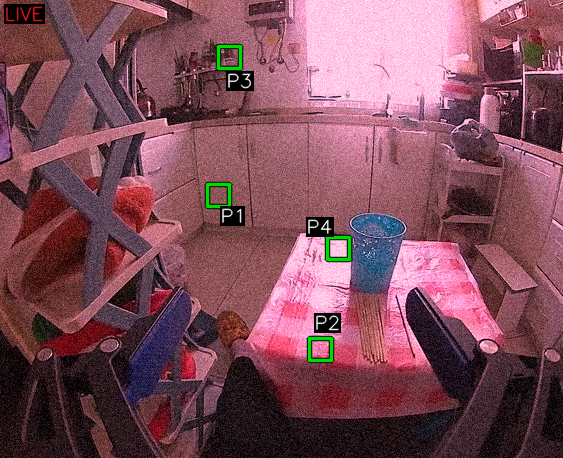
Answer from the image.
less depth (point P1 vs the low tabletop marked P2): The low tabletop marked P2.
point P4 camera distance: 0.79 meters.
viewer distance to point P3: 1.76 meters.
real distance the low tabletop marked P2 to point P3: 2.09 meters.
